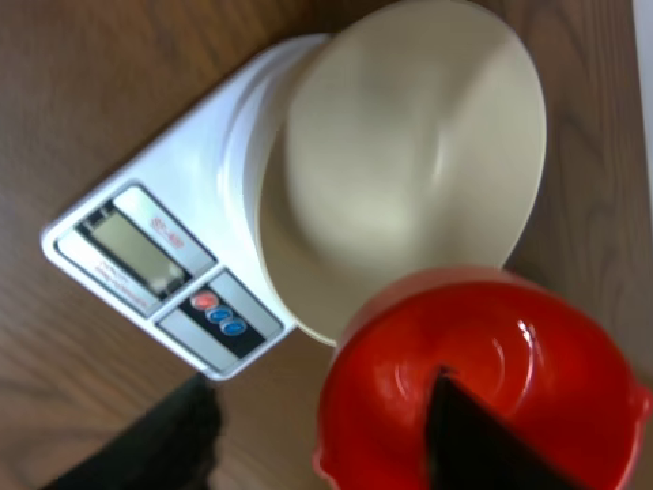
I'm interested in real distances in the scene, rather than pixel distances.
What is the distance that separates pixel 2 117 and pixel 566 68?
0.40 metres

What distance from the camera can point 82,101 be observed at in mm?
216

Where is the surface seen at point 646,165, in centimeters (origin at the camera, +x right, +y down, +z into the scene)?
(35.8, -8.9, 49.1)

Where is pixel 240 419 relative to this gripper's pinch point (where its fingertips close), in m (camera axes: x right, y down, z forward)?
(-0.066, 0.103, 0.250)

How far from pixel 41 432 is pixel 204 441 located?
250 mm

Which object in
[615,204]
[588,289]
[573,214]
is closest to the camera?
[573,214]

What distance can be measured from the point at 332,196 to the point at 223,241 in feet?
0.23

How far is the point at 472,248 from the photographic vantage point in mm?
267

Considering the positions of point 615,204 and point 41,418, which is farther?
point 615,204

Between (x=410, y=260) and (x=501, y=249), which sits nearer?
(x=501, y=249)

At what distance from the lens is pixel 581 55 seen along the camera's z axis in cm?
37.5

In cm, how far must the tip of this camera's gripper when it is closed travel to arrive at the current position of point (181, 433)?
3.2

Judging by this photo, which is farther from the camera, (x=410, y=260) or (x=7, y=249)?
(x=410, y=260)

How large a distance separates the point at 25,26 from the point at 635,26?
0.47 meters

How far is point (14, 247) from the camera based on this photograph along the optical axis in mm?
226

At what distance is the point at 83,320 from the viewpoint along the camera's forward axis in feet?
0.84

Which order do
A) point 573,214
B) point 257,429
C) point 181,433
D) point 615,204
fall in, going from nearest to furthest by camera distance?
point 181,433 → point 257,429 → point 573,214 → point 615,204

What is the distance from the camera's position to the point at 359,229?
279mm

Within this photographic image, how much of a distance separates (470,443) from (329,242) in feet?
0.68

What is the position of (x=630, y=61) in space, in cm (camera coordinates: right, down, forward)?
(28.3, -17.1, 41.0)

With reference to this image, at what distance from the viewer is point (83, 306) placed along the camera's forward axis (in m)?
0.26

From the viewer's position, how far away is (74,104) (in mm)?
215

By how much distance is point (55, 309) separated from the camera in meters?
0.25

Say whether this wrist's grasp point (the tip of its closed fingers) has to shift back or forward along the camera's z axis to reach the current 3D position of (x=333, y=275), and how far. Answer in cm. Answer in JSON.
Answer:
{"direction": "forward", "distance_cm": 17.0}

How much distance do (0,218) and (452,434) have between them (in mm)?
238

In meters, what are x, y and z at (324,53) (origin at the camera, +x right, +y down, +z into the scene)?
(-0.001, -0.069, 0.159)

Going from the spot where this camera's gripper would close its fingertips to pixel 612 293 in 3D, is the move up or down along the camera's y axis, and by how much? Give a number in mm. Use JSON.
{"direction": "down", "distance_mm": 29}
